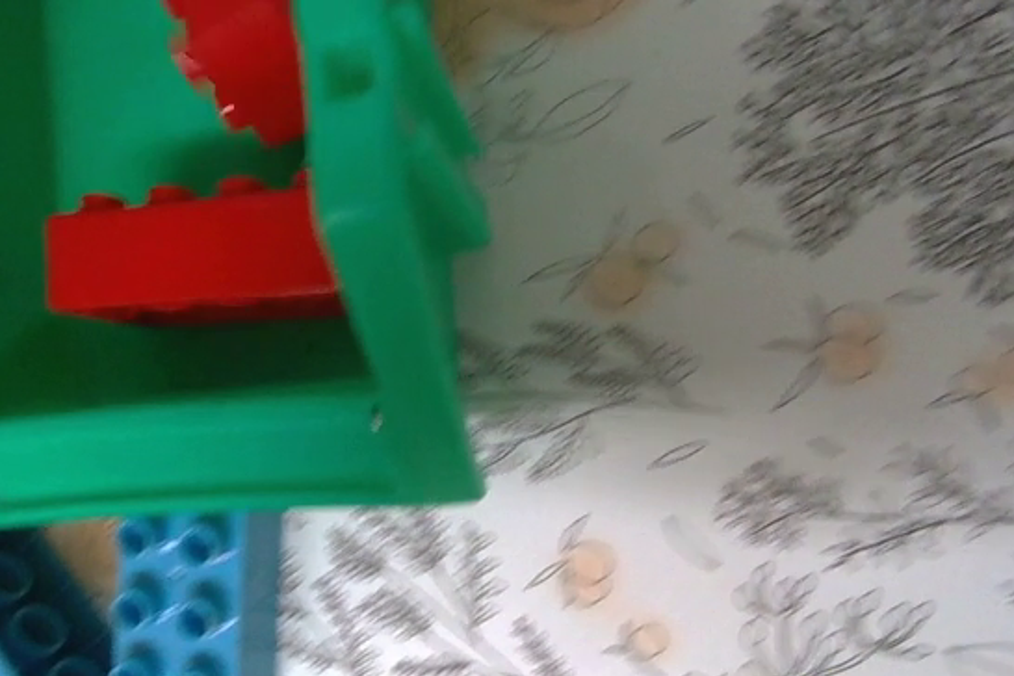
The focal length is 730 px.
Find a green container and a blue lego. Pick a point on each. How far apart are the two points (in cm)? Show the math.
Green container: at (129, 435), depth: about 13.0 cm
Blue lego: at (199, 574), depth: about 15.8 cm
Offset in the image plane: about 3.0 cm
Depth offset = 15.8 - 13.0 = 2.8 cm
Total distance = sqrt(offset in the image plane^2 + depth offset^2) = sqrt(3.0^2 + 2.8^2) = 4.1 cm
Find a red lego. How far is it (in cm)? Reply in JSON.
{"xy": [236, 255], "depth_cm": 13.6}
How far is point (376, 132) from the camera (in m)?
0.084
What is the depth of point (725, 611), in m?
0.149
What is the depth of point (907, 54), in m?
0.137
